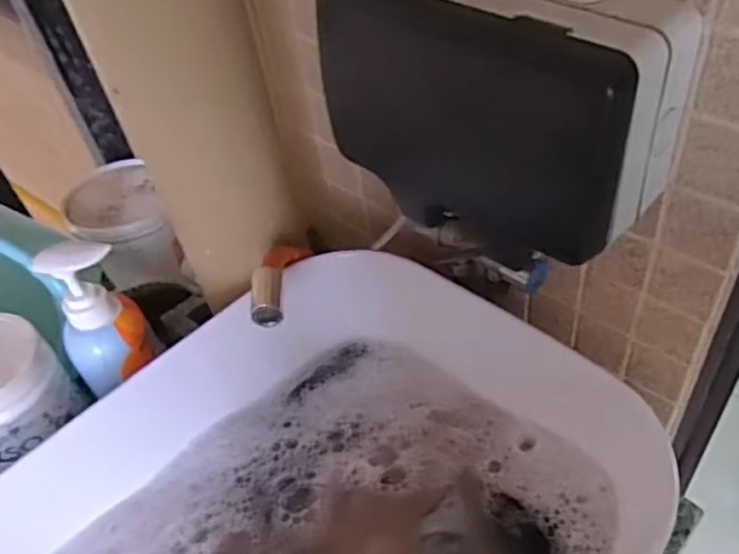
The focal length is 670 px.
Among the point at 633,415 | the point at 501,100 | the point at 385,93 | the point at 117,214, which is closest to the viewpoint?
the point at 501,100

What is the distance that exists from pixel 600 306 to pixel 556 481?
0.144 m

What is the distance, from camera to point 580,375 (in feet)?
1.682

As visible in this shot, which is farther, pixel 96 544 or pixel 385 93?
pixel 96 544

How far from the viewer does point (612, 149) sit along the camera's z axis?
33.8 cm

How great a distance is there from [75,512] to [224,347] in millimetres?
171

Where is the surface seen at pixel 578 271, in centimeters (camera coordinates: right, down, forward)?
(16.5, -0.5, 51.7)

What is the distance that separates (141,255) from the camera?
0.759 meters

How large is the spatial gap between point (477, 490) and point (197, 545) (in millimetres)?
221

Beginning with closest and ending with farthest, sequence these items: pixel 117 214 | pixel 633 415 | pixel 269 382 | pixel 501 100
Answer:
1. pixel 501 100
2. pixel 633 415
3. pixel 269 382
4. pixel 117 214

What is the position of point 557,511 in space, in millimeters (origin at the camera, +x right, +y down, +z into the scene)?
(144, 181, 492)

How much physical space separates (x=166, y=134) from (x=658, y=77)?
37.0 cm

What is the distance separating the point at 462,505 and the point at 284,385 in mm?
206

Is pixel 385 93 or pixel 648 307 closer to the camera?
pixel 385 93

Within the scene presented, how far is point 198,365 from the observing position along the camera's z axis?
0.591 m

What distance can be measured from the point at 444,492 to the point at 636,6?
0.370 meters

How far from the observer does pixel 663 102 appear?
0.342 meters

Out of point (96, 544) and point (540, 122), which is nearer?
point (540, 122)

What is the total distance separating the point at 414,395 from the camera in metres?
0.602

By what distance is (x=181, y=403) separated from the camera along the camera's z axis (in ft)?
1.905

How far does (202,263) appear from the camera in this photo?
62.1 centimetres

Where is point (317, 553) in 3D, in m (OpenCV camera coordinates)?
(-0.040, 0.213, 0.509)

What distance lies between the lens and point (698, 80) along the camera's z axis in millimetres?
361
